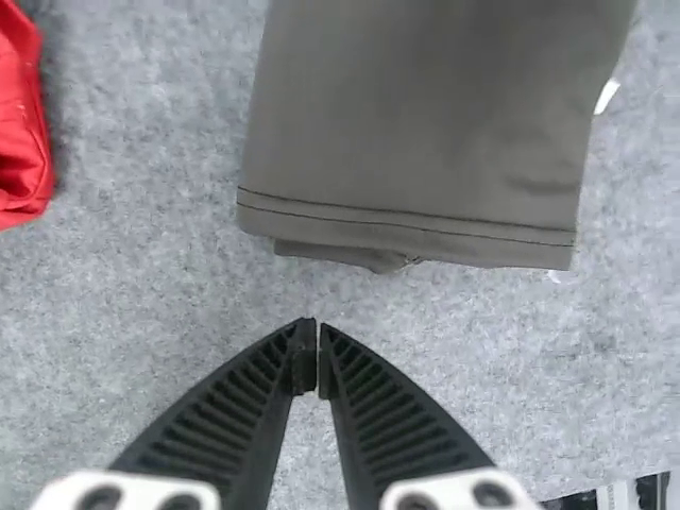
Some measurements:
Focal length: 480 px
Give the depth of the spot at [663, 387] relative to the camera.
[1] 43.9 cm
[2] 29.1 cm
2

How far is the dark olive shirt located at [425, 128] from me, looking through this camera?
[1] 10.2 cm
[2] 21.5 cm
2

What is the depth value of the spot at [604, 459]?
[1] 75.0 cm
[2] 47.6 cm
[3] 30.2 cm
3

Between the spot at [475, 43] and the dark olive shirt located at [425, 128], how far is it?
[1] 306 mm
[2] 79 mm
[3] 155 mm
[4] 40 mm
4

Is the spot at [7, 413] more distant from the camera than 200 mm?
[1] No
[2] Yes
2

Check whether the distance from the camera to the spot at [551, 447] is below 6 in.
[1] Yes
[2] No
2

